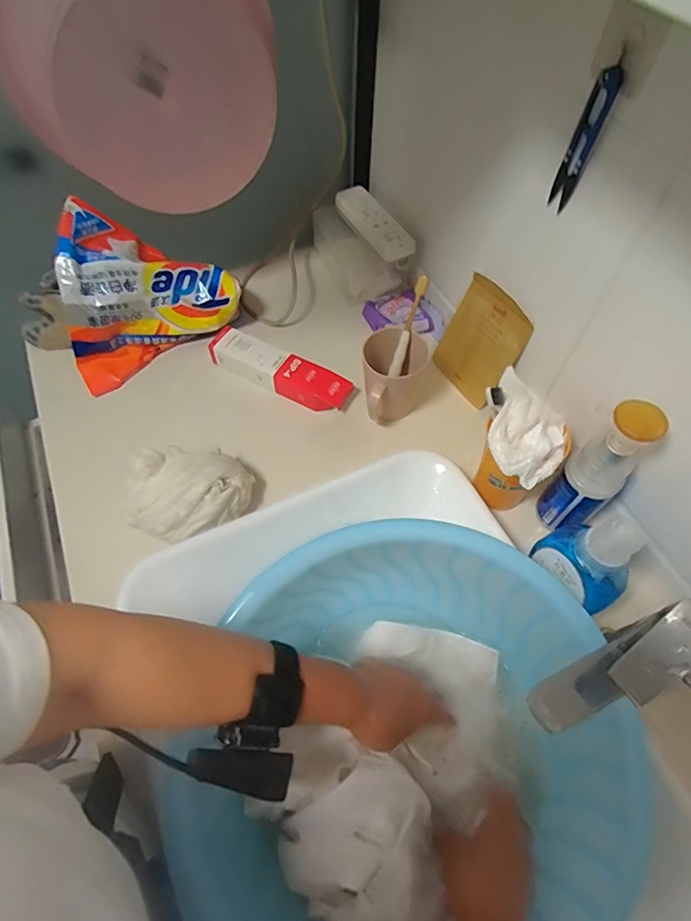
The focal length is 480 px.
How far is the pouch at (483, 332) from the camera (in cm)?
65.0
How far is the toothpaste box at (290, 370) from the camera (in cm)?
68.9
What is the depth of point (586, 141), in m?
0.425
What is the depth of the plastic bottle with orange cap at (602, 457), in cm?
49.7
